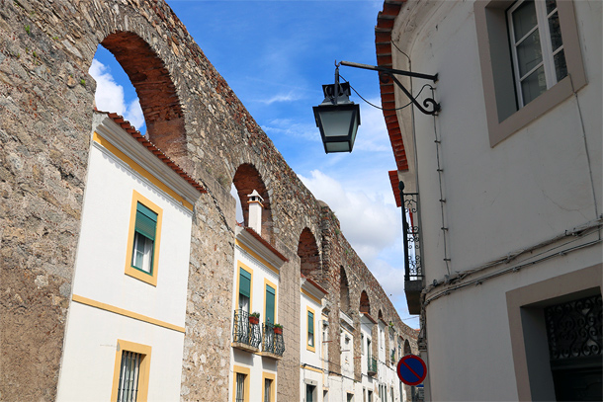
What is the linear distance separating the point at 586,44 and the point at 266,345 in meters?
10.9

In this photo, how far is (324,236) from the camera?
2066cm

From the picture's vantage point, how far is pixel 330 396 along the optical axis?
19078 millimetres

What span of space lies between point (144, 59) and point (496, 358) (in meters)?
8.27

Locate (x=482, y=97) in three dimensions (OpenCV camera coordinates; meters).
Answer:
(1.66, -0.95, 5.07)

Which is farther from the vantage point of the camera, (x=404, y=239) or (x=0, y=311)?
(x=404, y=239)

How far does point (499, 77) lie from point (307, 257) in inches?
630

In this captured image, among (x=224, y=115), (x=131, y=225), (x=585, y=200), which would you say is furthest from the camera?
(x=224, y=115)

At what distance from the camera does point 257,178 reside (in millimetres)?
14930

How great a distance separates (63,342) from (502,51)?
5833 millimetres

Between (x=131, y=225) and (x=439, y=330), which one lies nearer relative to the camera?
(x=439, y=330)

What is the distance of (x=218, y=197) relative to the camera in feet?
38.6

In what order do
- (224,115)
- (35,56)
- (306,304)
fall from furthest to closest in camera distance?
1. (306,304)
2. (224,115)
3. (35,56)

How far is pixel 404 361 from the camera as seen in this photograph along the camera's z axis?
8.25m

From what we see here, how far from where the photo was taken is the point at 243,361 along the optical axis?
1219 cm

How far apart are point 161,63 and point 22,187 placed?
4638mm

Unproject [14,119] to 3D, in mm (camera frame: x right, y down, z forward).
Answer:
(-3293, -941, 6352)

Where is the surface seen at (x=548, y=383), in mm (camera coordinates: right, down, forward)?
(1820, 1349, 4086)

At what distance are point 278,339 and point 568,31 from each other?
1116 cm

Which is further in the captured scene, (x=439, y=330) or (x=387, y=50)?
(x=387, y=50)

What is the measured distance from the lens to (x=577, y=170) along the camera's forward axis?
3861mm

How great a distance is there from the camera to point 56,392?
6.43 meters

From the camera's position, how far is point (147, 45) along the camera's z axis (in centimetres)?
991
